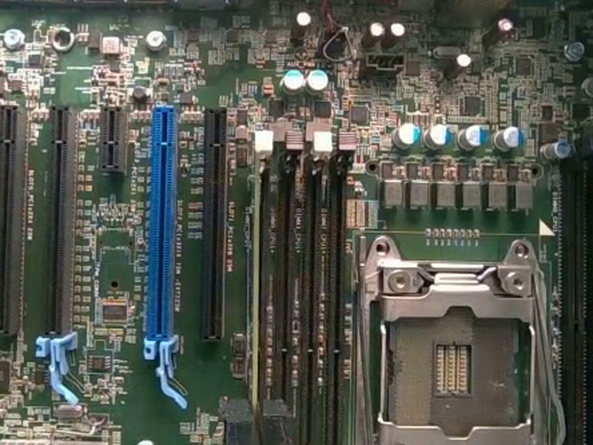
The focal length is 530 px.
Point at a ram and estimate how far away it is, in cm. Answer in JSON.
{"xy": [257, 273], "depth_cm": 20.7}
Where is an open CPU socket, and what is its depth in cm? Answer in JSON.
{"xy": [452, 362], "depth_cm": 20.7}
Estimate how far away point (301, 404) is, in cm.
20.7
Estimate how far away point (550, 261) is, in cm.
21.1
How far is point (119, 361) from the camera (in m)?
0.210
